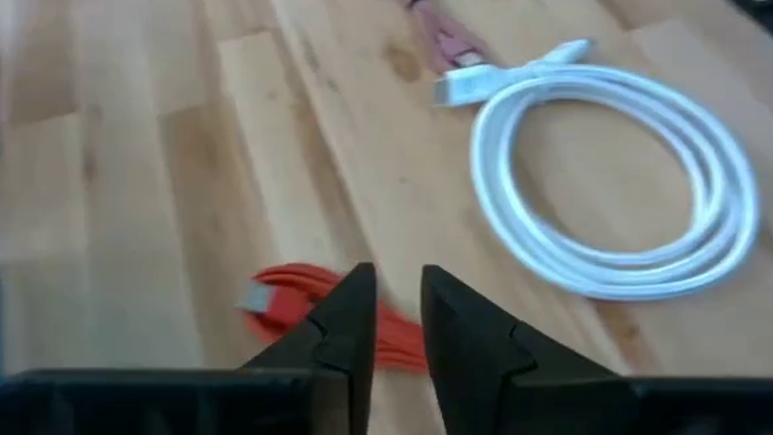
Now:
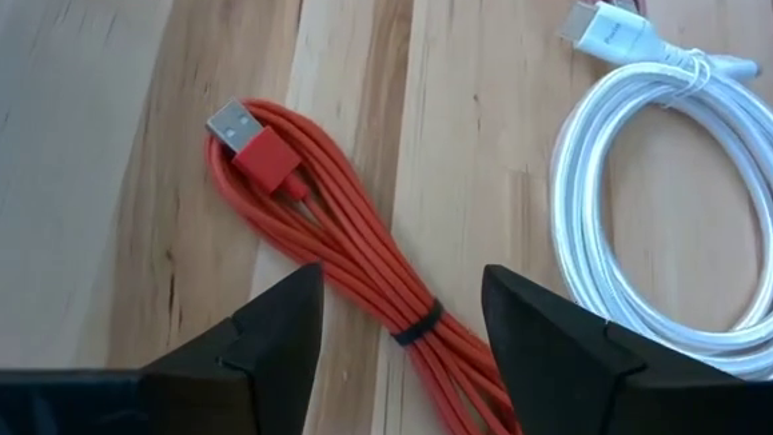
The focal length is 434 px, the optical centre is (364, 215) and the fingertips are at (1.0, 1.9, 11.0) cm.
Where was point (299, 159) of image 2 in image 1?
[307, 294]
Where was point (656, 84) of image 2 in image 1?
[519, 98]
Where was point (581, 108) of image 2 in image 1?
[474, 147]
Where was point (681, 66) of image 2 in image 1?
[530, 77]
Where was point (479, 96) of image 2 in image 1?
[406, 177]
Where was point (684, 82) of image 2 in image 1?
[538, 86]
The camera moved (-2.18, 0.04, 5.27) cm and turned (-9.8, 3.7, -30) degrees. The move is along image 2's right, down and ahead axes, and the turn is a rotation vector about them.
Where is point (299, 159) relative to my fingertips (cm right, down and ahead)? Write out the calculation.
In image 1: (307, 294)
Lens distortion: small
With the camera's turn undone = (307, 294) rotated by (9.8, -3.7, 30) degrees = (267, 177)
Shift in x = 267 − 299 = -32 px
Pixels from centre = 267 − 364 = -97 px
Depth = (focal length × move right − pixels from centre × move ahead) ÷ shift = (434 × (-2.18) − (-97) × 5.27) ÷ (-32) = (-946.12 − (-511.19)) ÷ (-32) = -434.93 ÷ (-32) = 13.6 cm
Right of the camera = (x − centre x) × depth ÷ focal length = (299 − 364) × 13.6 ÷ 434 = -2.0 cm
Down from the camera = (y − centre y) × depth ÷ focal length = (159 − 215) × 13.6 ÷ 434 = -1.8 cm
Offset = (right, down, depth) − fingertips = (-2.0, -1.8, 13.6) − (1.0, 1.9, 11.0) = (-3.0, -3.7, 2.6) cm
If I closed now, would that point be between the fingertips? no
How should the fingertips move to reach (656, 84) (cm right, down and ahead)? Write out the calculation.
In image 1: (519, 98)
Lens distortion: small
With the camera's turn undone = (519, 98) rotated by (9.8, -3.7, 30) degrees = (553, 112)
Shift in x = 553 − 656 = -103 px
Pixels from centre = 553 − 364 = 189 px
Depth = (focal length × move right − pixels from centre × move ahead) ÷ shift = (434 × (-2.18) − 189 × 5.27) ÷ (-103) = (-946.12 − 996.03) ÷ (-103) = -1942.15 ÷ (-103) = 18.9 cm
Right of the camera ≈ 12.9 cm
Down from the camera ≈ -5.8 cm
Offset = (right, down, depth) − fingertips = (12.9, -5.8, 18.9) − (1.0, 1.9, 11.0) = (11.9, -7.7, 7.9) cm
If I closed now, would that point be between the fingertips? no
